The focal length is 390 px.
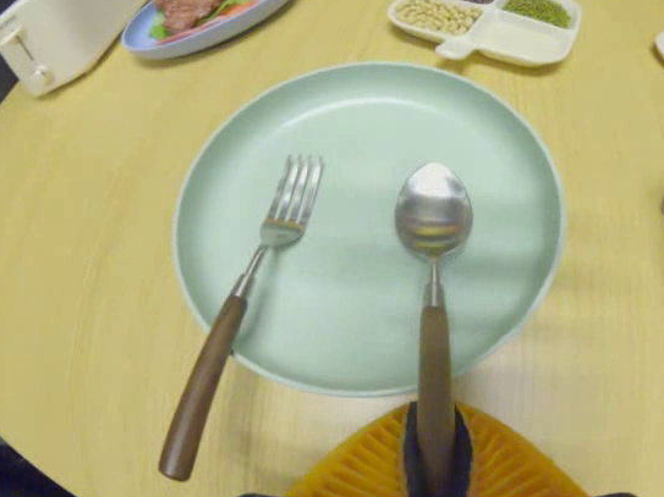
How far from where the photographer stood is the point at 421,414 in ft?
0.386

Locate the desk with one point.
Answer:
[69,276]

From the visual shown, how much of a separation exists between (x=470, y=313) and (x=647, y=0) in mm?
535

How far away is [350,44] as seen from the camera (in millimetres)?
292

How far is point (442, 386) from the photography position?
127 mm

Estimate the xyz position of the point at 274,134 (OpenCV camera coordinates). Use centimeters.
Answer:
(-4.0, -8.2, 24.3)

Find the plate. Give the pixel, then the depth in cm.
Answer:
(338, 325), 19.0 cm

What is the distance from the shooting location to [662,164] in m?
0.194

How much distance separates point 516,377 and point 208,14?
452 mm

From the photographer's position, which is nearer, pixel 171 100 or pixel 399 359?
pixel 399 359

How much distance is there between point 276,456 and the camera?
173mm

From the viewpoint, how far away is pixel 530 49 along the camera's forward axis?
9.58 inches

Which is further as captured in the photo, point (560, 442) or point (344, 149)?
point (344, 149)

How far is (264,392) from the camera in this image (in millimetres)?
188

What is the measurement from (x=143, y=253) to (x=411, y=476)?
215mm

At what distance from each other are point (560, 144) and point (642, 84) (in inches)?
5.29

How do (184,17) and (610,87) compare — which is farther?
(184,17)

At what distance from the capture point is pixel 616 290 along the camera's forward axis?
17.1 centimetres

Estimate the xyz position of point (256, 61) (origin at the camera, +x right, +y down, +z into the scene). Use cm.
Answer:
(-7.7, -18.0, 30.2)
